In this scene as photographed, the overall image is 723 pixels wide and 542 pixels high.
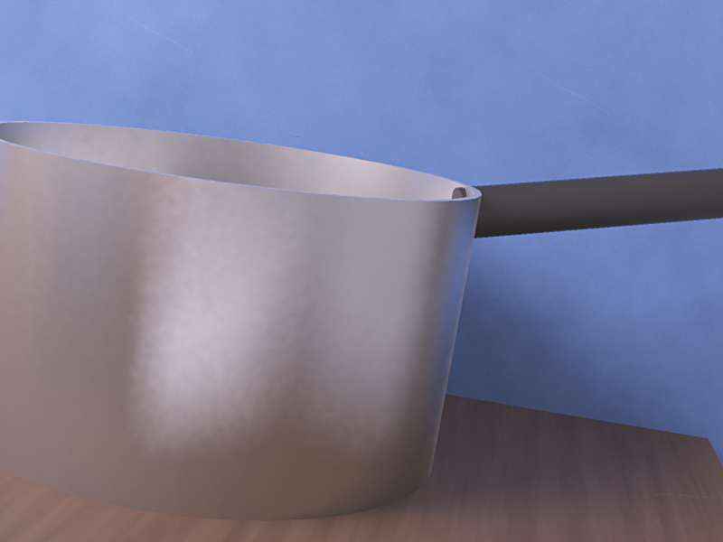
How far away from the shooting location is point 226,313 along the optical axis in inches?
16.50

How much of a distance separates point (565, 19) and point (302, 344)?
26.4 cm

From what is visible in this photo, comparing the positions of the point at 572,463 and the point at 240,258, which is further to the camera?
the point at 572,463

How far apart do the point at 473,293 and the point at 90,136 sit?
203 millimetres

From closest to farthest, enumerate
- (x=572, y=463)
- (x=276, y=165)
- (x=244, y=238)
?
(x=244, y=238) < (x=572, y=463) < (x=276, y=165)

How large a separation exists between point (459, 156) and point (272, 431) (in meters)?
0.240

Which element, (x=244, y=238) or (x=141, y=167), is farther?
(x=141, y=167)

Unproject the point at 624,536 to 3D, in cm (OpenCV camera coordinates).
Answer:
(9.8, 9.9, 47.4)

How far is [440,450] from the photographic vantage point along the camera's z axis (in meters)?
0.549

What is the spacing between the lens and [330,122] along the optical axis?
0.635m

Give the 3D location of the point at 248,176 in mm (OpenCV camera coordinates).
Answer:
(-54, -45, 606)

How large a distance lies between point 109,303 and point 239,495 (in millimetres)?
79

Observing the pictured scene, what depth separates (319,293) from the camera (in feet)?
1.399

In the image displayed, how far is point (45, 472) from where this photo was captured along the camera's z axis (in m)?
0.440

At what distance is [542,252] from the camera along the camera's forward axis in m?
0.630

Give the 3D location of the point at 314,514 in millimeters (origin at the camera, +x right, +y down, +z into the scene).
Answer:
(-16, 86, 446)

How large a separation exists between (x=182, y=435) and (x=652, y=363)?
29.0 cm

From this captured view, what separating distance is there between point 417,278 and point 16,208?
0.464 ft

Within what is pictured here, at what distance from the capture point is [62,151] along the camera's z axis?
0.561 metres

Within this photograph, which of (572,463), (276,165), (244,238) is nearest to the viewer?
(244,238)

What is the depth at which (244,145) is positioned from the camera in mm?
604

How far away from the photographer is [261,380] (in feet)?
1.399

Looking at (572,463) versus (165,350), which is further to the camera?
(572,463)
